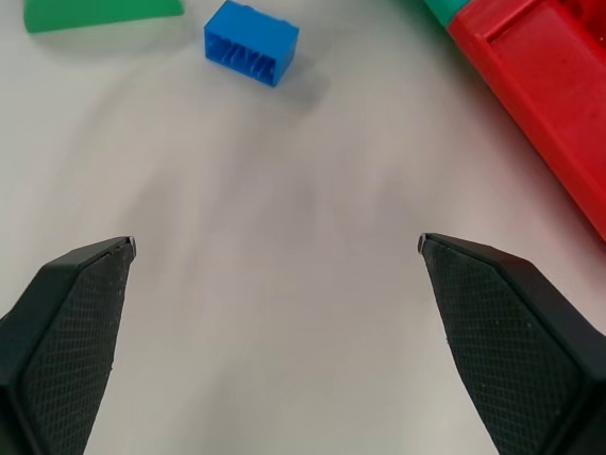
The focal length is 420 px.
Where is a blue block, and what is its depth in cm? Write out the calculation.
Location: (251, 43)
Edge pixels: (206, 23), (292, 60)
Size in the image = √((292 − 206)² + (60 − 23)²) = 94 px
True size ≈ 3.8 cm
Distance = focal length × true size / size in the image = 420 × 3.8 / 94 = 17.0 cm
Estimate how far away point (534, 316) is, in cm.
6.4
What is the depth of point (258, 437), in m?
0.119
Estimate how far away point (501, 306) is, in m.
0.071
